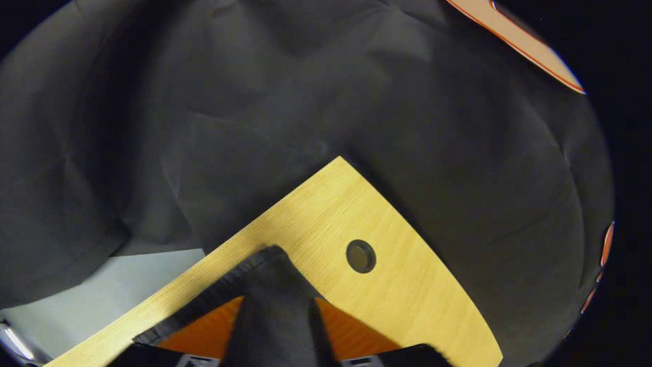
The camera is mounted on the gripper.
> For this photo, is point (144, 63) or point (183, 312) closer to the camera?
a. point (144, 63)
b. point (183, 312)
b.
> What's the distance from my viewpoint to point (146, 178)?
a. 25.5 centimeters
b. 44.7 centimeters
b.
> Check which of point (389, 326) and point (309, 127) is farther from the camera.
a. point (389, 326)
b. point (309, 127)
b.
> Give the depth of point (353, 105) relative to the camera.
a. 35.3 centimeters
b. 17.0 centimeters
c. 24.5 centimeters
a.
